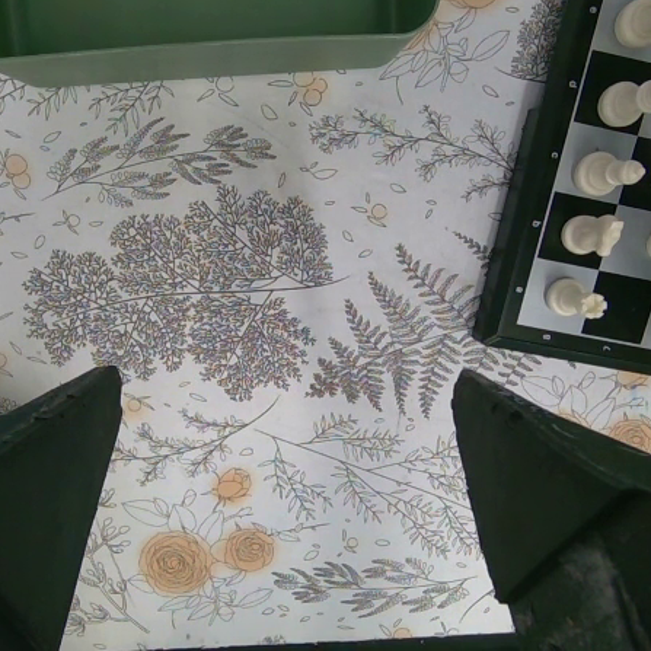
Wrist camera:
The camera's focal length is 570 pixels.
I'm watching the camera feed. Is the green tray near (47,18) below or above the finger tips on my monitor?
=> Above.
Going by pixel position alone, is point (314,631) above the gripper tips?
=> No.
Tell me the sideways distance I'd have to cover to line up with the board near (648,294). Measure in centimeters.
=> 17.5 cm right.
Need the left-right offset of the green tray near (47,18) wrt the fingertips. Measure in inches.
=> 4.3 in left.
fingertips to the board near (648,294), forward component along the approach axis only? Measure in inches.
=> 4.0 in.
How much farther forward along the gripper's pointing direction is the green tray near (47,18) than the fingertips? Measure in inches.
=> 7.2 in.
